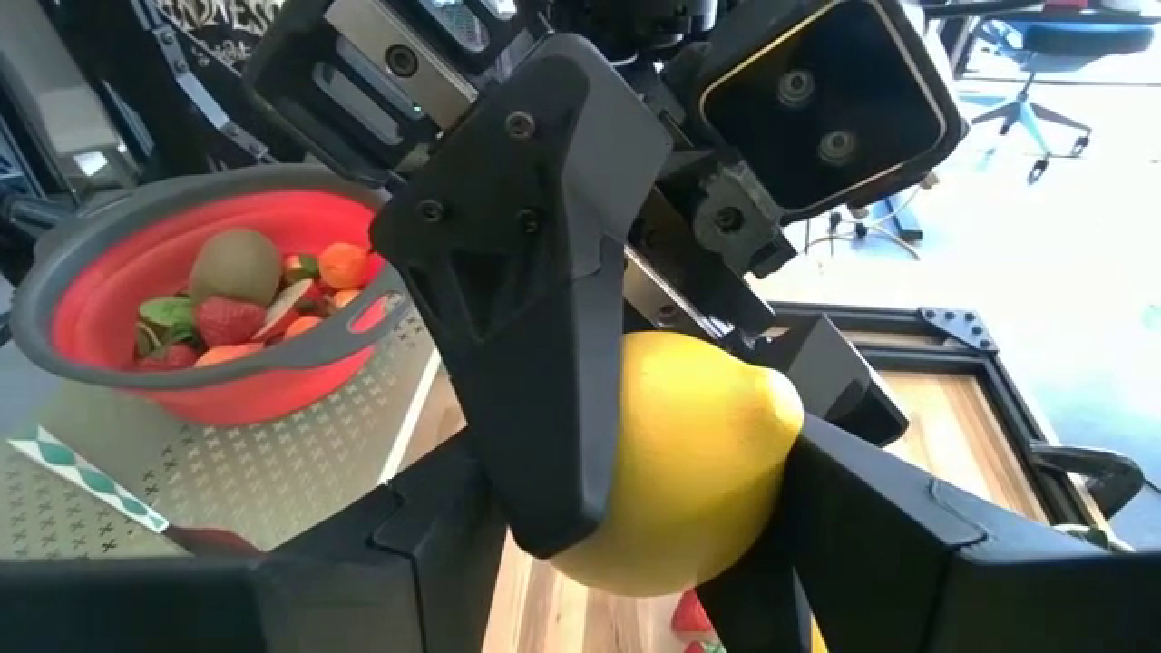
To push the orange fruit located at [345, 256] aside, should the gripper travel along the right or left part of the frame?
left
Does nudging the orange fruit located at [345, 256] on its right side, as the camera sees it, move it closer or farther, relative to the lemon?
farther
Suppose a cable pulls the orange fruit located at [345, 256] and the lemon toward the lens at the same speed. Does the lemon arrive first?
yes
